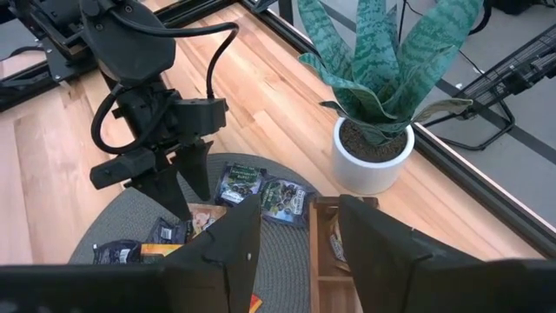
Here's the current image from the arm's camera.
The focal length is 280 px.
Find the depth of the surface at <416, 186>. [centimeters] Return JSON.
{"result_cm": 37.4}
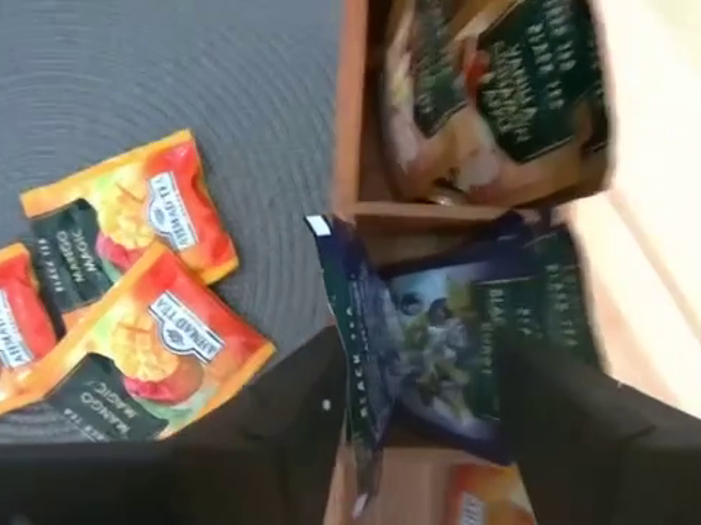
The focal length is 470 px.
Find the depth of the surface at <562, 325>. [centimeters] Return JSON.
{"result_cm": 11.8}
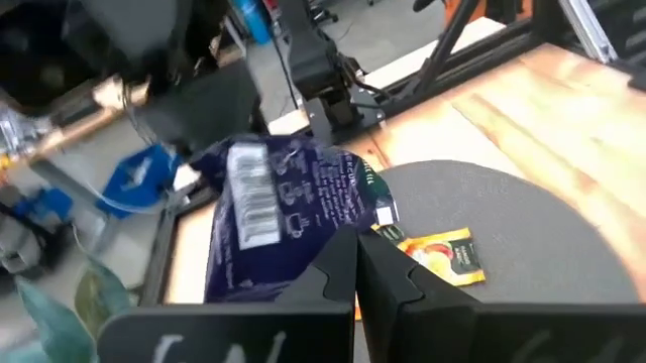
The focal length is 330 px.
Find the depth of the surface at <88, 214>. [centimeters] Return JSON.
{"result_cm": 276.1}
